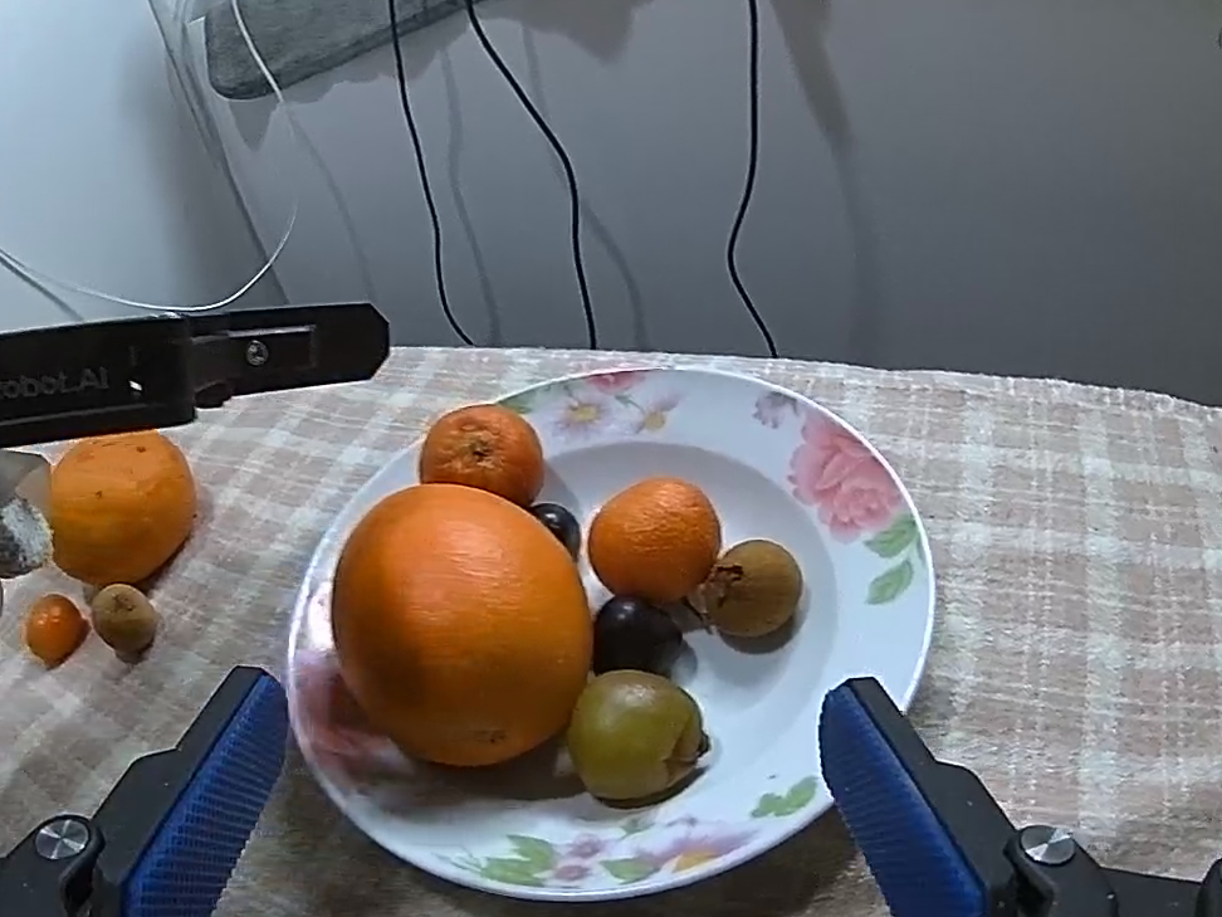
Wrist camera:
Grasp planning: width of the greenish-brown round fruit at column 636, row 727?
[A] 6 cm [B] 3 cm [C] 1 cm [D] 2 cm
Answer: B
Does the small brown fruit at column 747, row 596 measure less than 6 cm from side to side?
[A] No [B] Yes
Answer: B
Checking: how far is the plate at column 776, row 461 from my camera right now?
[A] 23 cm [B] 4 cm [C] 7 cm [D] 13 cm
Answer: A
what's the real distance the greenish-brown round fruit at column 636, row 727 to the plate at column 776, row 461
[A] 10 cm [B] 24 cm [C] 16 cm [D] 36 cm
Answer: A
